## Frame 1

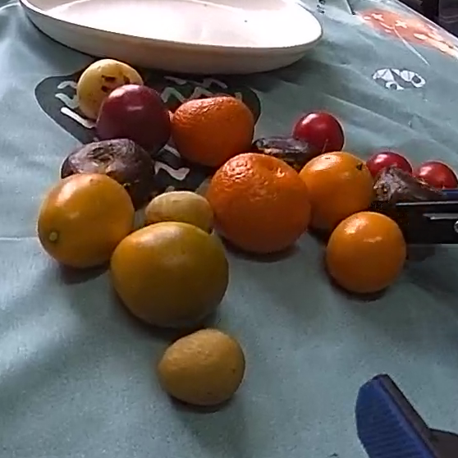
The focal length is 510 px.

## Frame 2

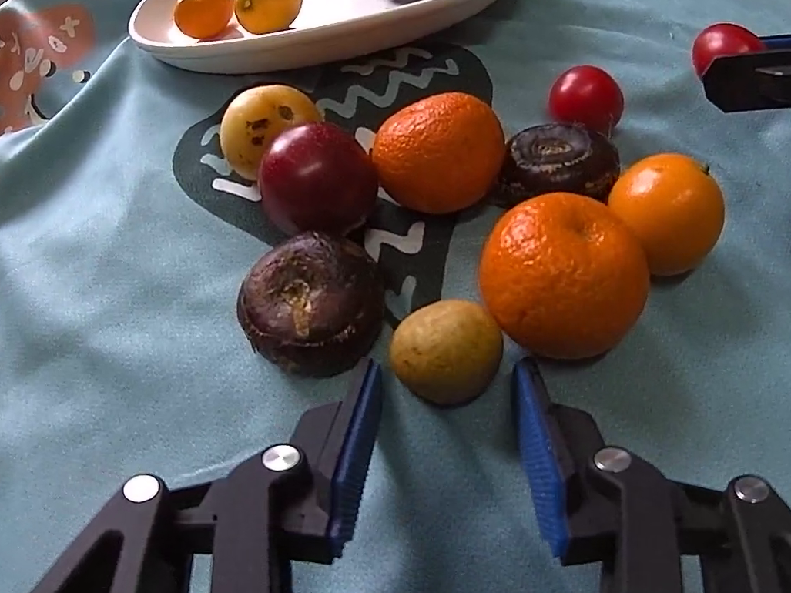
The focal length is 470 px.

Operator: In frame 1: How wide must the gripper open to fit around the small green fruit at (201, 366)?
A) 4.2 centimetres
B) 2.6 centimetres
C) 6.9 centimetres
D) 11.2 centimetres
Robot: B
